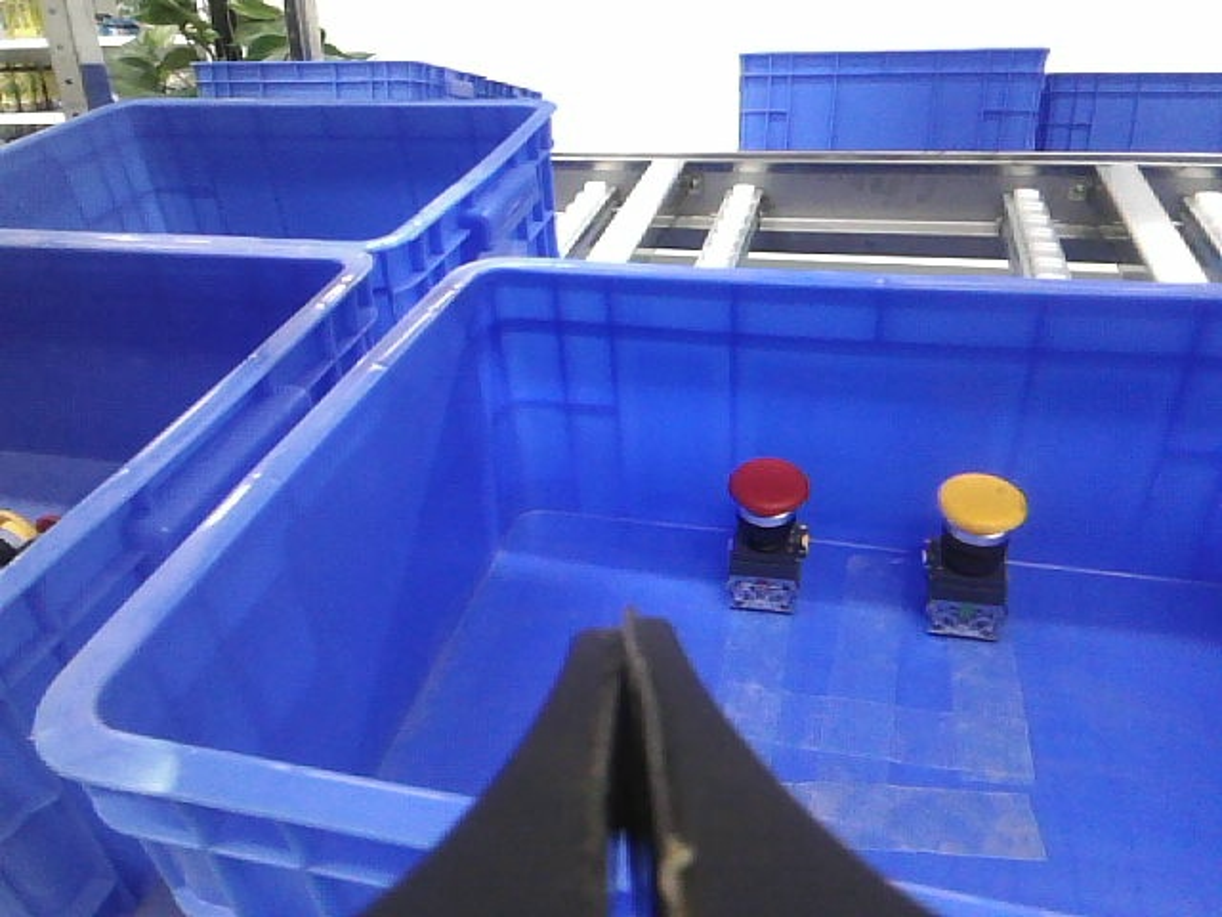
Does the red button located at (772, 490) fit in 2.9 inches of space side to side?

yes

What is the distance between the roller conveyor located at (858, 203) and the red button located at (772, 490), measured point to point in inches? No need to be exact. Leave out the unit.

22

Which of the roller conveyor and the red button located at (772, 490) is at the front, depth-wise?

red button

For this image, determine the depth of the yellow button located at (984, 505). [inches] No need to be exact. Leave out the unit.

16

